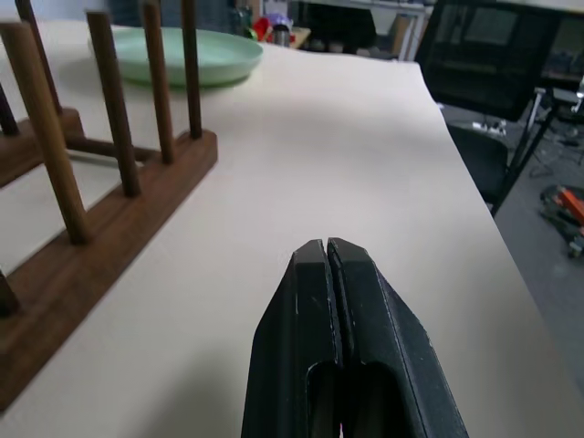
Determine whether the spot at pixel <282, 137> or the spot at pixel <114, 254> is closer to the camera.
The spot at pixel <114, 254>.
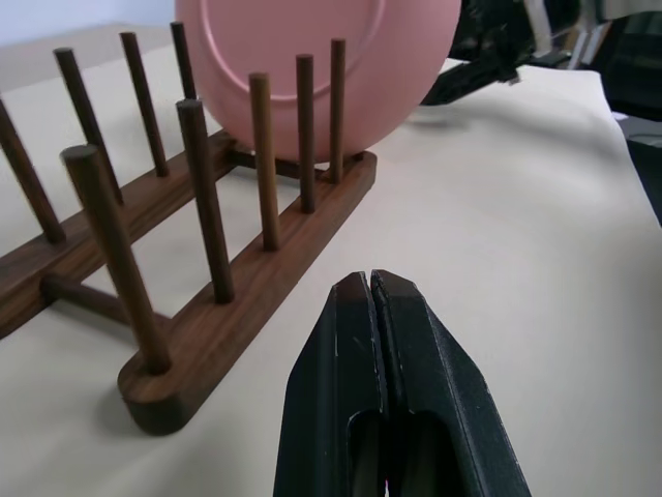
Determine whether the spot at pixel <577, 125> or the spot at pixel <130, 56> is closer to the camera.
The spot at pixel <130, 56>.
